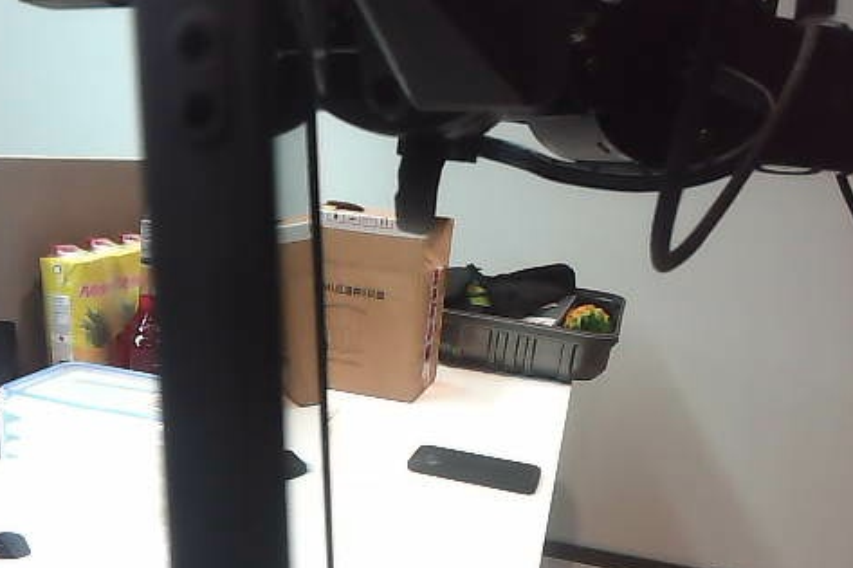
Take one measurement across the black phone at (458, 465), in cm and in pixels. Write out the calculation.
True size: about 16.6 cm
Endpoints: (411, 456), (538, 481)
Apparent size = sqrt((538 - 411)^2 + (481 - 456)^2) = 129 px
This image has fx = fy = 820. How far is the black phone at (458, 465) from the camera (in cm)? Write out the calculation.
Depth = focal length * true size / apparent size = 820 * 16.6 / 129 = 105.5 cm
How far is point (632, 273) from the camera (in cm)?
212.9
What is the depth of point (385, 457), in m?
1.091
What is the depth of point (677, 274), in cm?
210.5
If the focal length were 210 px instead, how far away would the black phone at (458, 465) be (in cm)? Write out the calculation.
Depth = focal length * true size / apparent size = 210 * 16.6 / 129 = 27.0 cm
